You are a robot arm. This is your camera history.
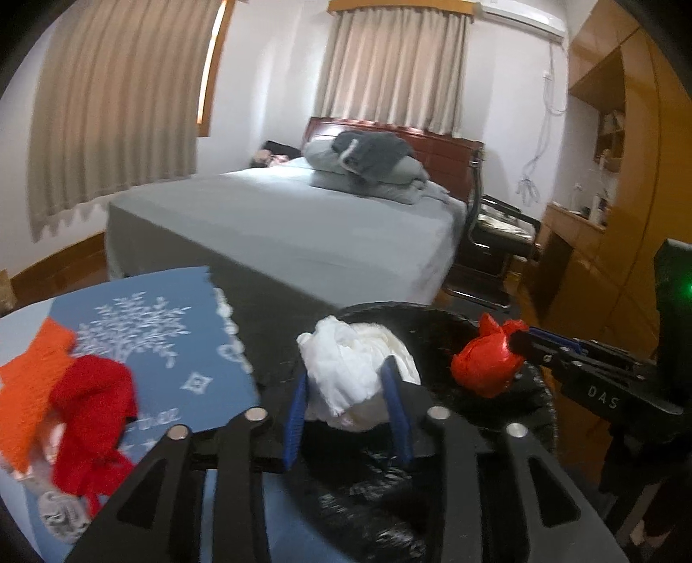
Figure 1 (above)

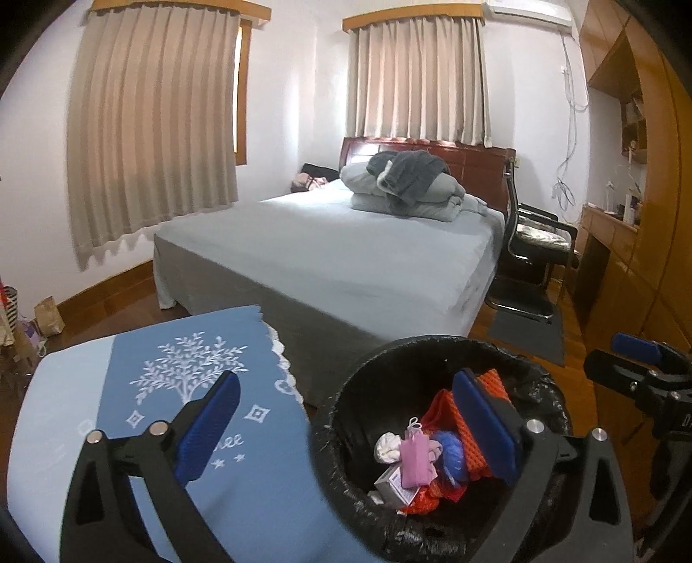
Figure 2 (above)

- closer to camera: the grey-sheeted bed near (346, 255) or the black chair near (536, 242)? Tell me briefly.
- The grey-sheeted bed, it seems.
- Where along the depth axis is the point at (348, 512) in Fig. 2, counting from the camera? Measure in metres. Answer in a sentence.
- I'd say 0.18 m.
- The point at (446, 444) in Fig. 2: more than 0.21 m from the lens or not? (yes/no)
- Yes
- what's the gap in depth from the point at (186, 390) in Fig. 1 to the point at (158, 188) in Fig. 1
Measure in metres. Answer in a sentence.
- The point at (158, 188) in Fig. 1 is farther by 0.93 m.
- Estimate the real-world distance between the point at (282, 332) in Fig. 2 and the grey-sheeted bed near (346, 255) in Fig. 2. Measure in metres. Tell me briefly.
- Roughly 0.32 m.
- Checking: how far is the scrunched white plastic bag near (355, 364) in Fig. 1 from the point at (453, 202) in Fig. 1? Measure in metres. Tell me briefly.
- Approximately 2.07 m.
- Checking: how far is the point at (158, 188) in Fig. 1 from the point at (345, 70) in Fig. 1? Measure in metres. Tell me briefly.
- roughly 2.06 m
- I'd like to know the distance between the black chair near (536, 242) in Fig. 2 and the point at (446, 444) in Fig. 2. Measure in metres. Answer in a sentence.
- The distance is about 1.37 m.
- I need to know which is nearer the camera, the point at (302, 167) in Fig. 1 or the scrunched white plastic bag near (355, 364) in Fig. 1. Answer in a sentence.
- The closer one is the scrunched white plastic bag near (355, 364) in Fig. 1.
